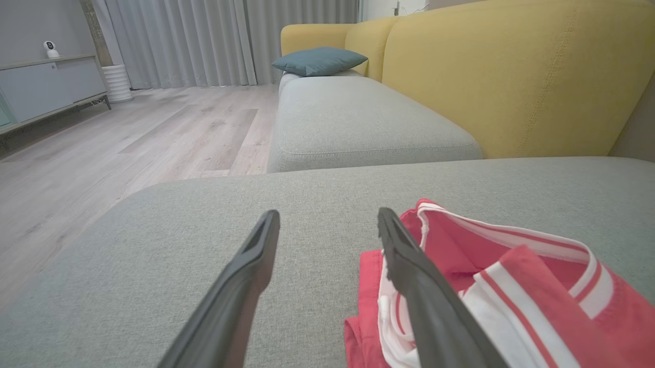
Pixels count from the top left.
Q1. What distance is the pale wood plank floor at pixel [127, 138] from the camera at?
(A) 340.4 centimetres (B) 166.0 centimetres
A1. B

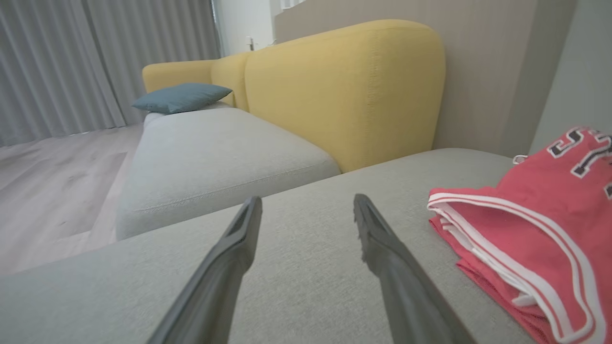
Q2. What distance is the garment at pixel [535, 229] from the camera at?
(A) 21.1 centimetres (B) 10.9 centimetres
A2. A

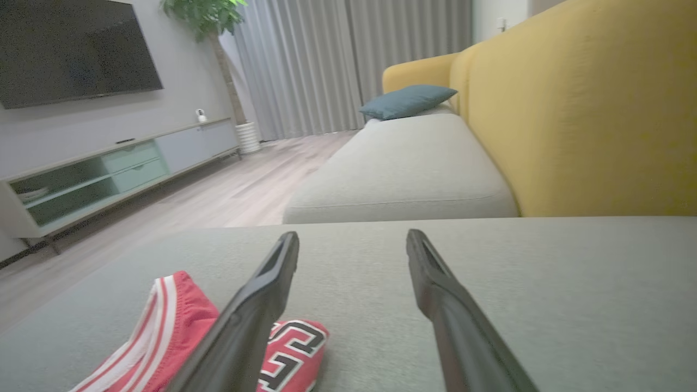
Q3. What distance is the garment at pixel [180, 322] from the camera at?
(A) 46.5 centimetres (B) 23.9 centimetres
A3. B

